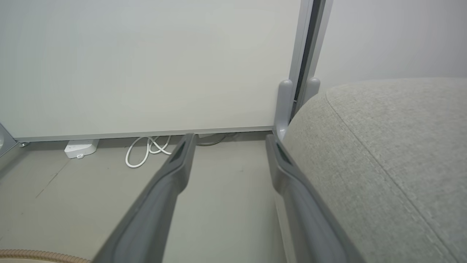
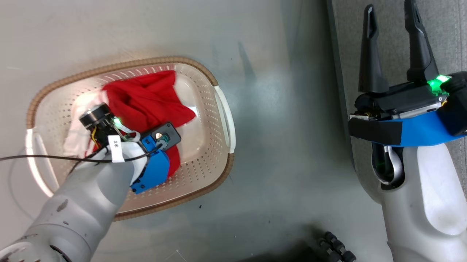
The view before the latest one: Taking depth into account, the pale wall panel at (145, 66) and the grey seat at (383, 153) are 512 mm apart.
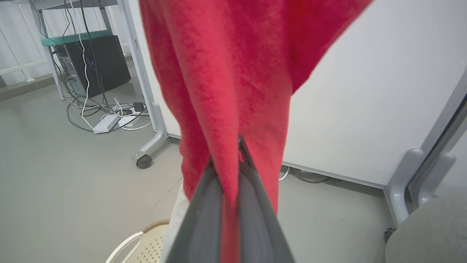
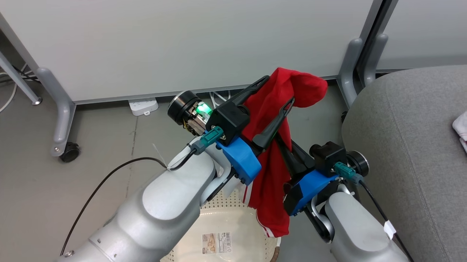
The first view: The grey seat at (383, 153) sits 143 mm from the camera.
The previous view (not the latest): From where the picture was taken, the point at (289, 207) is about 614 mm away.
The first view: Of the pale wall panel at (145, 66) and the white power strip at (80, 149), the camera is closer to the pale wall panel.
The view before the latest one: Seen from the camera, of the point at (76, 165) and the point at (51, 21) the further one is the point at (51, 21).
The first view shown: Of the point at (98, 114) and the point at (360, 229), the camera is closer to the point at (360, 229).
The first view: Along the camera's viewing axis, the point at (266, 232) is 412 mm out.
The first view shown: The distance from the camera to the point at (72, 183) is 527 mm.
